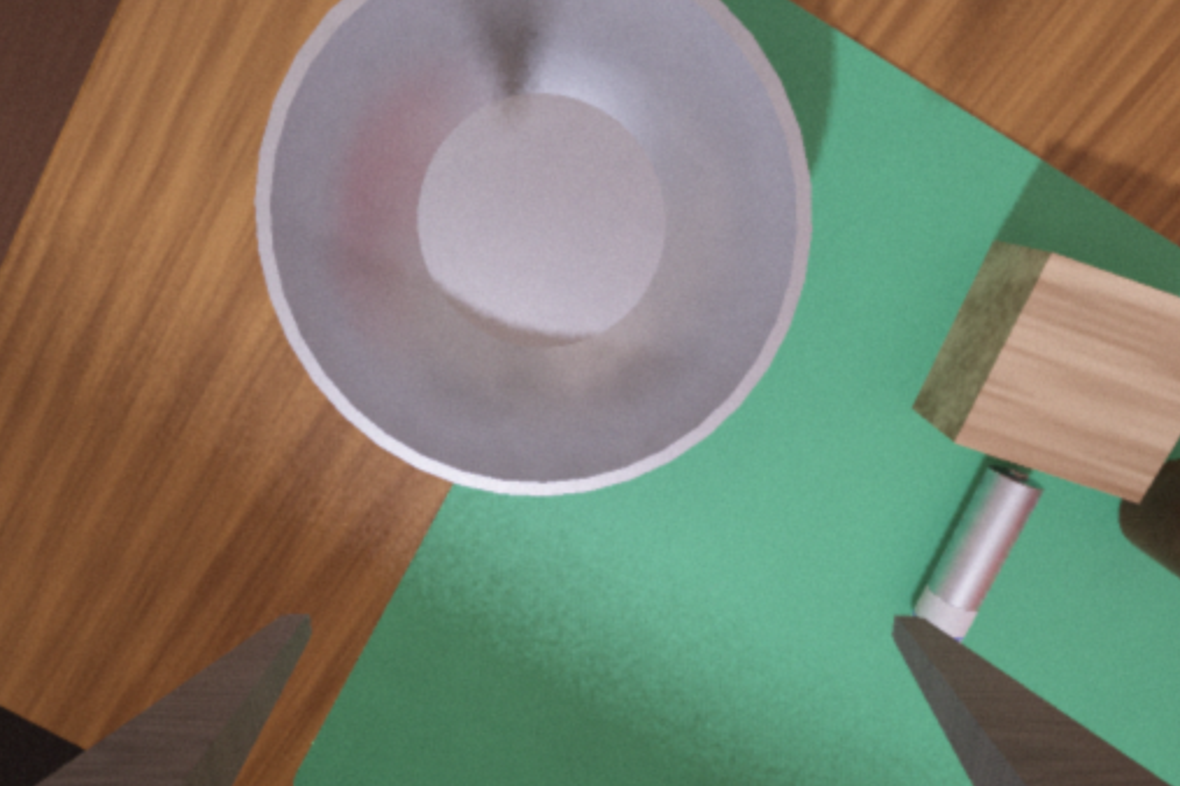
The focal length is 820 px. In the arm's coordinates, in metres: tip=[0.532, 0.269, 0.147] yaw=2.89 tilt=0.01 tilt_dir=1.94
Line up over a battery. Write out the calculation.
Battery: at (978, 549)
Going straight down, the gripper lands at: (595, 476)
Error right in the image ≈ 0.101 m
Error up in the image ≈ -0.031 m
Image right, in the arm's axes = (cos(yaw), sin(yaw)) = (cos(2.89), sin(2.89)) = (-0.969, 0.249)
Image up, in the arm's axes = (-sin(yaw), cos(yaw)) = (-0.249, -0.969)
Move = error right * image right + error up * image up = 0.101 * (-0.969, 0.249) + (-0.031) * (-0.249, -0.969) = (-0.090, 0.055) m
Target = tip + move = (0.532, 0.269) + (-0.090, 0.055) = (0.442, 0.324) m
Length of the move = sqrt((-0.090)^2 + 0.055^2) = 0.105 m
Lined up to begin with (within 0.02 m)? 0.105 >= 0.02, so no
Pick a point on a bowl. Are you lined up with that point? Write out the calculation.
Bowl: at (534, 210)
Going straight down, the gripper lands at: (595, 476)
Error right in the image ≈ -0.014 m
Error up in the image ≈ 0.056 m
Image right, in the arm's axes = (cos(yaw), sin(yaw)) = (cos(2.89), sin(2.89)) = (-0.969, 0.249)
Image up, in the arm's axes = (-sin(yaw), cos(yaw)) = (-0.249, -0.969)
Move = error right * image right + error up * image up = -0.014 * (-0.969, 0.249) + 0.056 * (-0.249, -0.969) = (0.000, -0.058) m
Target = tip + move = (0.532, 0.269) + (0.000, -0.058) = (0.532, 0.211) m
Length of the move = sqrt(0.000^2 + (-0.058)^2) = 0.058 m
Lined up (within 0.02 m)? 0.058 >= 0.02, so no
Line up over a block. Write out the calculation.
Block: at (1074, 370)
Going straight down, the gripper lands at: (595, 476)
Error right in the image ≈ 0.108 m
Error up in the image ≈ 0.021 m
Image right, in the arm's axes = (cos(yaw), sin(yaw)) = (cos(2.89), sin(2.89)) = (-0.969, 0.249)
Image up, in the arm's axes = (-sin(yaw), cos(yaw)) = (-0.249, -0.969)
Move = error right * image right + error up * image up = 0.108 * (-0.969, 0.249) + 0.021 * (-0.249, -0.969) = (-0.110, 0.007) m
Target = tip + move = (0.532, 0.269) + (-0.110, 0.007) = (0.422, 0.276) m
Length of the move = sqrt((-0.110)^2 + 0.007^2) = 0.110 m
Lined up to begin with (within 0.02 m)? 0.110 >= 0.02, so no
